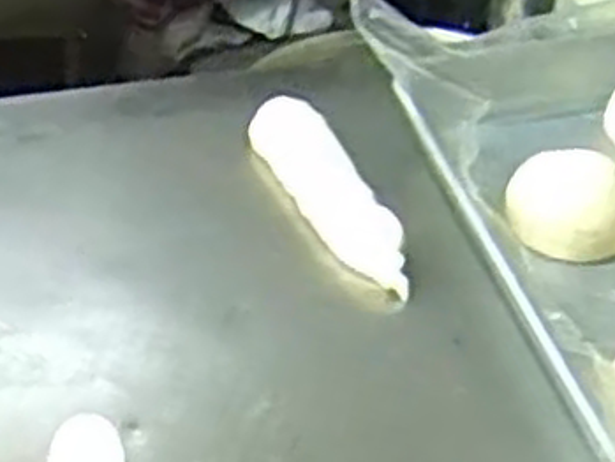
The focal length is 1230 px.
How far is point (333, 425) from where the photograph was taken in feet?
2.11

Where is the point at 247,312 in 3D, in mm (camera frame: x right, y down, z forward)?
(-35, 48, 707)

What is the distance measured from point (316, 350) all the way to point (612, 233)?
179 millimetres

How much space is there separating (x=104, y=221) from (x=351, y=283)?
16.6cm

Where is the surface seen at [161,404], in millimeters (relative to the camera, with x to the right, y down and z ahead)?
(-78, 92, 644)

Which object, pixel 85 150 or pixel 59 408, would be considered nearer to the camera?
pixel 59 408

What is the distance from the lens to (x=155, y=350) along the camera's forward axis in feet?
2.25

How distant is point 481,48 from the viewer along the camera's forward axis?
2.667 feet

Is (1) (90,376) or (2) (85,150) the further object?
(2) (85,150)

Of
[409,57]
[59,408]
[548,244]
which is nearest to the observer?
[59,408]

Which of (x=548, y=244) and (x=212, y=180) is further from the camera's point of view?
(x=212, y=180)

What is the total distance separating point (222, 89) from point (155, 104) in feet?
0.17

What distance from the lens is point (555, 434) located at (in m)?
0.61

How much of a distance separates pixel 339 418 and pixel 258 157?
21.9cm

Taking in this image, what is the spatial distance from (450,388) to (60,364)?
21.3 cm

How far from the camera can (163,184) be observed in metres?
0.80

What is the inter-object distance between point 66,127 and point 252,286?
20.3cm

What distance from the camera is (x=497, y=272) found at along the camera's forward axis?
63.1 centimetres

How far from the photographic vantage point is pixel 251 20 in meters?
1.84

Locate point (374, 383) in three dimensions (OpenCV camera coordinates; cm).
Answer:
(3.6, 8.3, 66.8)

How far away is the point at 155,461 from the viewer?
0.61 m

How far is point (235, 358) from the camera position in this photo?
0.69 metres

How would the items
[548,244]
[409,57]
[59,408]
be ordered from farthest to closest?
1. [409,57]
2. [548,244]
3. [59,408]
